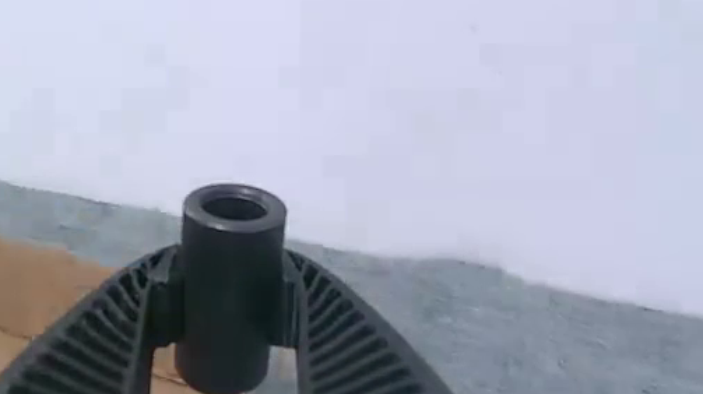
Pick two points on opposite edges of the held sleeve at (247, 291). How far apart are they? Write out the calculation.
Actual span ≈ 1.8 cm
Edge pixels: (183, 286), (282, 294)
Span in pixels = √((282 - 183)² + (294 - 286)²) = 99 px
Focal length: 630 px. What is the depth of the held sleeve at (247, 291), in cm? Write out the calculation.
Depth = focal length · actual span / span in pixels = 630 · 1.8 / 99 = 11.5 cm
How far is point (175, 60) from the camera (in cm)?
37.9
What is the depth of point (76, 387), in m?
0.083
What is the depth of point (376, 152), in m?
0.387
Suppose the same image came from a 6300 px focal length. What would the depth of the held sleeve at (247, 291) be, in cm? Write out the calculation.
Depth = focal length · actual span / span in pixels = 6300 · 1.8 / 99 = 114.5 cm
